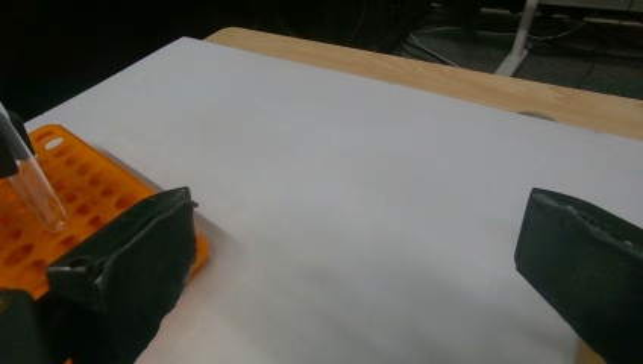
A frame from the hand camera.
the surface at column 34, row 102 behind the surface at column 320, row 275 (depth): 549 millimetres
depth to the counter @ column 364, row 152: 312 millimetres
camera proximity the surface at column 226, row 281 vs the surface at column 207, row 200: The surface at column 226, row 281
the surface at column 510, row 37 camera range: 1666 millimetres
